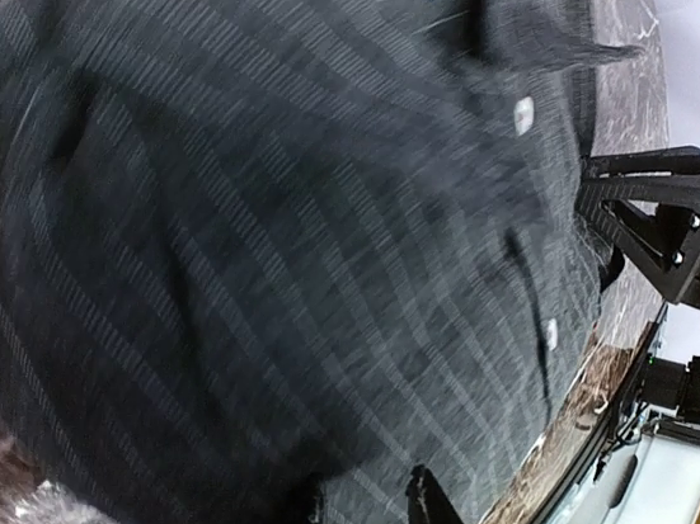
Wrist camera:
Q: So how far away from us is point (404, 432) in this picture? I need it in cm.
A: Around 11.2 cm
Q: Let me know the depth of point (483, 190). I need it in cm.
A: Around 12.8 cm
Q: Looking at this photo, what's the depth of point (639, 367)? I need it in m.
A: Around 0.447 m
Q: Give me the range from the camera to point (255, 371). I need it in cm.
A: Around 9.0 cm
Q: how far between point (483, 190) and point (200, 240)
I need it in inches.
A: Around 3.4 in
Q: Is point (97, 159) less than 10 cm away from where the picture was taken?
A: Yes
